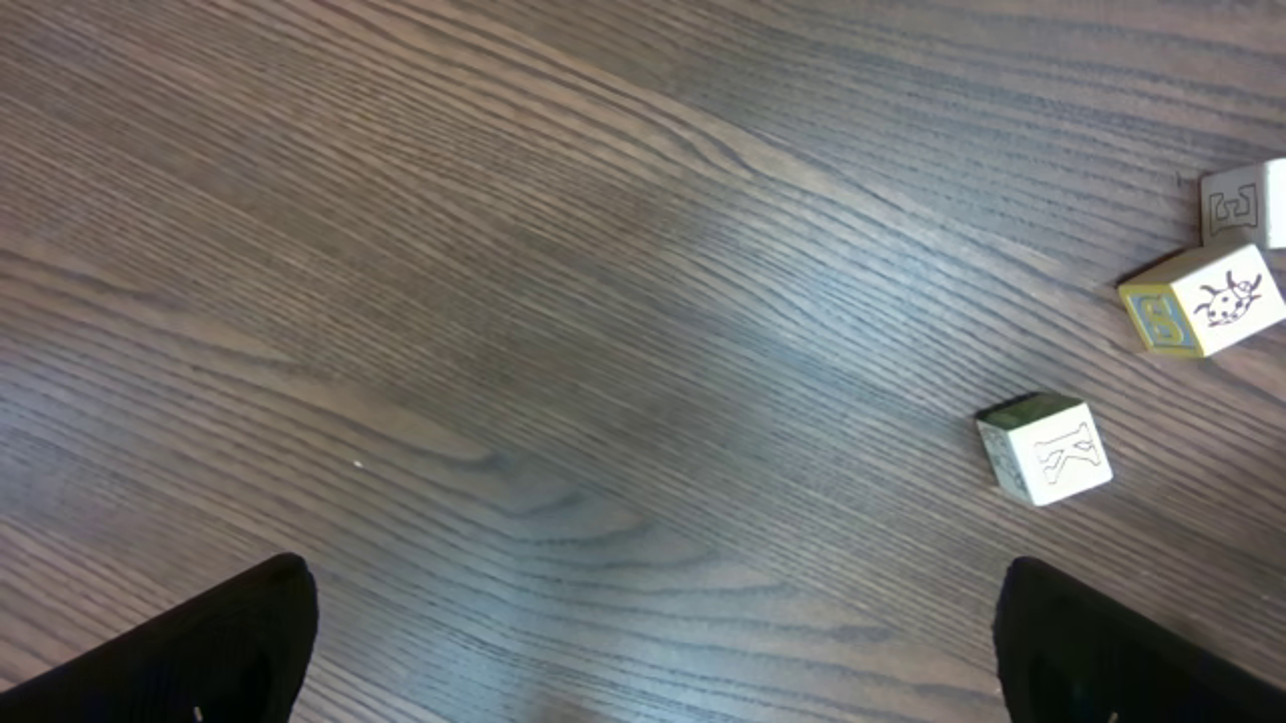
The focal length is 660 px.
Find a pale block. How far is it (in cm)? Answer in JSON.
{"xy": [1242, 191], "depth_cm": 23.1}
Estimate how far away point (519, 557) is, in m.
0.279
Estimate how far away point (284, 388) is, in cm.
28.0
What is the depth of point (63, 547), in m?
0.291
